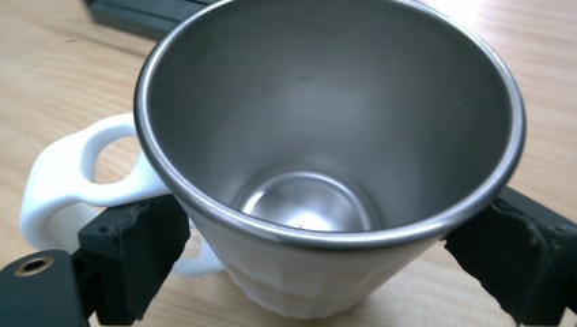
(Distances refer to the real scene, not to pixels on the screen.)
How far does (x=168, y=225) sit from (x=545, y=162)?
210 millimetres

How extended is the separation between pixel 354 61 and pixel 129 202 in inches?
3.00

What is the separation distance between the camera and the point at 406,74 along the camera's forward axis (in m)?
0.088

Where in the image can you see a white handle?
[64, 180]

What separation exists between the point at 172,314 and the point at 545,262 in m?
0.135

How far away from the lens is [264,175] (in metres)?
0.125

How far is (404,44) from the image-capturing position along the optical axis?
84 millimetres

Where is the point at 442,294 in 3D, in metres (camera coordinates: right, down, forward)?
(0.071, 0.060, 0.135)

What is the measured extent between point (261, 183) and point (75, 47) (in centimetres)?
24.2

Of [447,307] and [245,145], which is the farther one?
[447,307]

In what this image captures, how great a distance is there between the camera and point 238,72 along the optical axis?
3.59 inches

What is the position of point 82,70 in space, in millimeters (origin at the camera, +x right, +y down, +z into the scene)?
(-165, -74, 235)

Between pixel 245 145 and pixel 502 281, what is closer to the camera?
pixel 502 281

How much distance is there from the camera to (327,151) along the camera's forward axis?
0.396ft

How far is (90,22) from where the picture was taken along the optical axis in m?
0.275

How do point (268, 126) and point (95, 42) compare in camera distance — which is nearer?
point (268, 126)

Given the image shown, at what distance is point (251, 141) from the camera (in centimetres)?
10.8

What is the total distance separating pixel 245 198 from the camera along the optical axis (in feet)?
0.395
